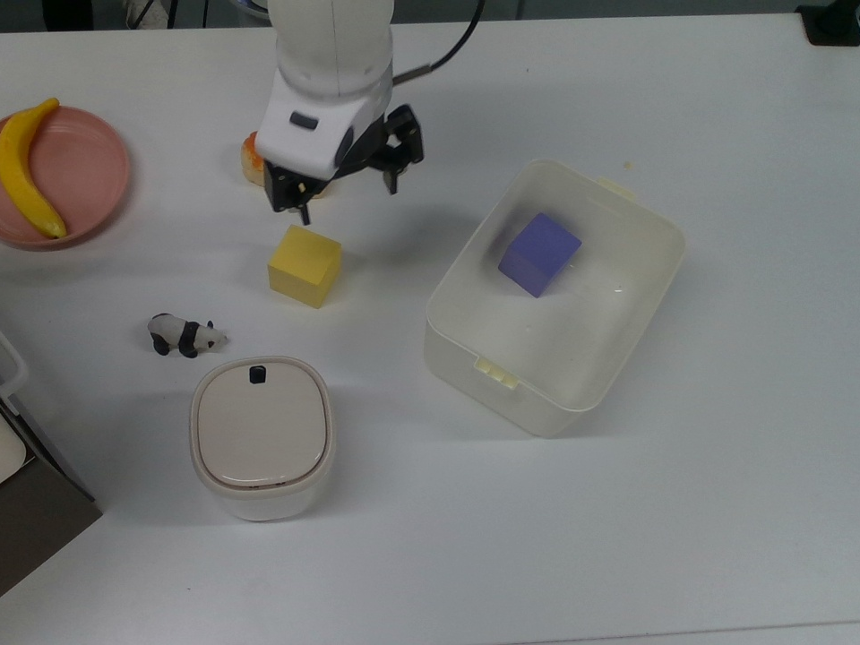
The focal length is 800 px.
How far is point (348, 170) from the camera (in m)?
0.73
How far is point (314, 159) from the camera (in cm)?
58.3
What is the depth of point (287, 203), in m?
0.73
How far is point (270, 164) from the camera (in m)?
0.69
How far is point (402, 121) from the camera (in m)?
0.70
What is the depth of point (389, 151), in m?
0.76
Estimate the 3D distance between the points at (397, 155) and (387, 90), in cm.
14.6
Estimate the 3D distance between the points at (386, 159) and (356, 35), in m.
0.21
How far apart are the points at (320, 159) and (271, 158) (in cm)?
4.0
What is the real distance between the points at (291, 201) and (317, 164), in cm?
16.2
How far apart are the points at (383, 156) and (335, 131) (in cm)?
15.8
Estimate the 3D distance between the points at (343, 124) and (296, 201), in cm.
16.4
